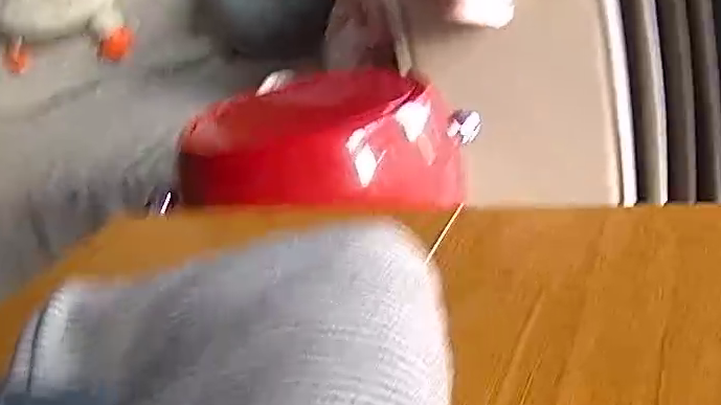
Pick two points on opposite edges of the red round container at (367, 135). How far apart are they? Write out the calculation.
True size ≈ 24.3 cm
Edges: (181, 136), (462, 139)
Size in the image = sqrt((462 - 181)^2 + (139 - 136)^2) = 281 px
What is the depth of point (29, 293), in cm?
51.1
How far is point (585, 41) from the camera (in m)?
0.745
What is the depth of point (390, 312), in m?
0.225
